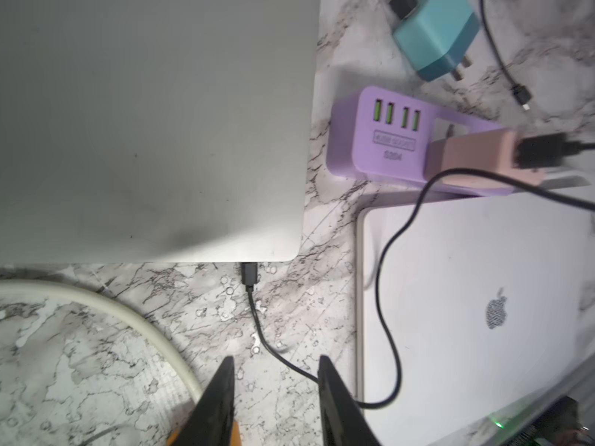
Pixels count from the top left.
[INFO] the pink adapter seen at (470, 158) L/R of the fingertips: right
[INFO] the purple strip seen at (381, 131) L/R of the fingertips: right
[INFO] tool-frame up/down offset to the pink adapter seen at (470, 158): up 56 mm
[INFO] remaining gripper advance to the purple strip seen at (381, 131): 102 mm
